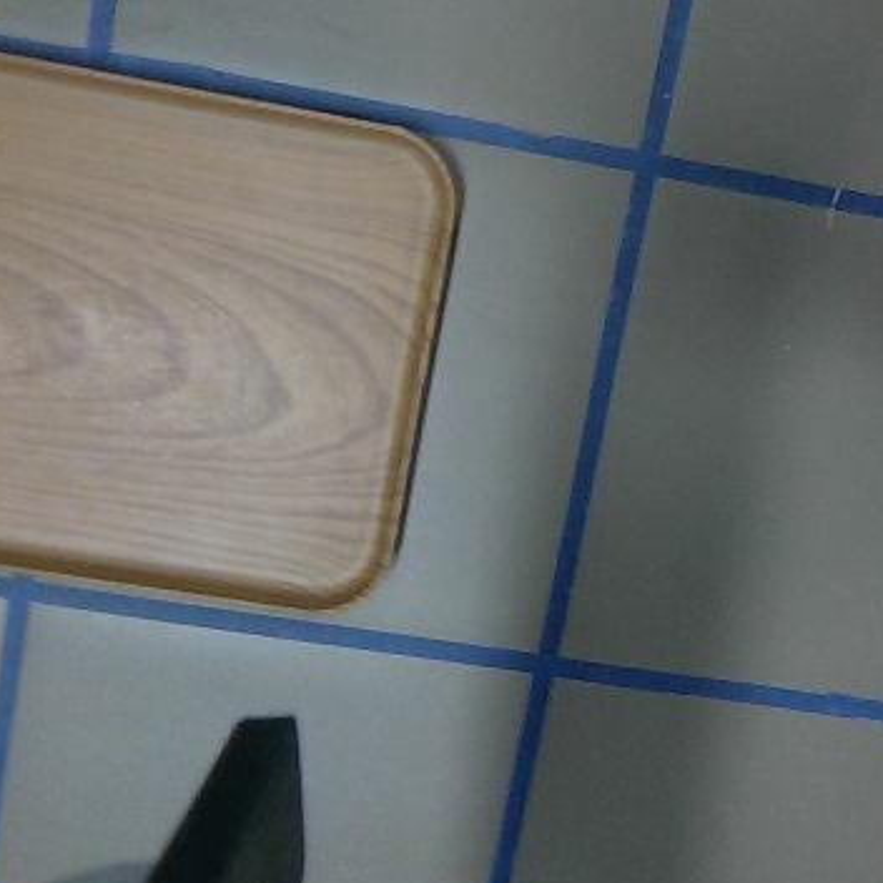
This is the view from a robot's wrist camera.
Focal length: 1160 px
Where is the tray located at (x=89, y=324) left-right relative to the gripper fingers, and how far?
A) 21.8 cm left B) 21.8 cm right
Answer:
A
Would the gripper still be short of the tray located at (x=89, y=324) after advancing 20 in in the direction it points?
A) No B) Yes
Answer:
A
